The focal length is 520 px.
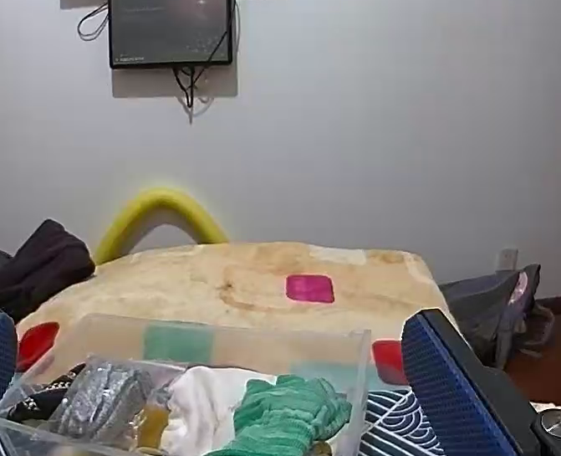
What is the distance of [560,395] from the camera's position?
145.6cm

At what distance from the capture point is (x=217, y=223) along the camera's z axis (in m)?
1.749

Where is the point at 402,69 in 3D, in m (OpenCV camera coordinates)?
(0.415, -0.512, 1.631)

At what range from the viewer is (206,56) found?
1.516 m

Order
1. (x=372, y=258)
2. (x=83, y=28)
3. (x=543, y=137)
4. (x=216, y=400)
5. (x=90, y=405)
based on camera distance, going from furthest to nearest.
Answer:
1. (x=543, y=137)
2. (x=83, y=28)
3. (x=372, y=258)
4. (x=216, y=400)
5. (x=90, y=405)

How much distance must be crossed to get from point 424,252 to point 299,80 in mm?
750

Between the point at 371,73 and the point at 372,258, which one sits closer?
the point at 372,258

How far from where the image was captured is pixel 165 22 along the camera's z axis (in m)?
1.474

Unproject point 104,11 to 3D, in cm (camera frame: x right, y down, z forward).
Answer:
(-56.7, -70.8, 151.8)

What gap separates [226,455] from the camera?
257mm

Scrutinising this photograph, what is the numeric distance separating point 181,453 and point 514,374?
1592mm

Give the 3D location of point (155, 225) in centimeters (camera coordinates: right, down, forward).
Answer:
(-42.4, -0.6, 172.2)

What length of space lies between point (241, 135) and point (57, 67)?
2.188ft

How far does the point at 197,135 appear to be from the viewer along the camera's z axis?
165.8cm

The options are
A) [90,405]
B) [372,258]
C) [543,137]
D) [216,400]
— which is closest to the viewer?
[90,405]

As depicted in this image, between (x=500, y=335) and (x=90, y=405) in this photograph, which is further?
(x=500, y=335)

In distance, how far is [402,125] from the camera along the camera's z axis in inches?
66.36

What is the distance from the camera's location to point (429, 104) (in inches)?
65.70

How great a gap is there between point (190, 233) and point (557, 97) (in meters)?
1.431

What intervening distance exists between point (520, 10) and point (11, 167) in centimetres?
190.8

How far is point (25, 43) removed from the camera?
152.7cm

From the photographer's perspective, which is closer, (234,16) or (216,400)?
(216,400)

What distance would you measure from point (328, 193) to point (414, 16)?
0.664 meters
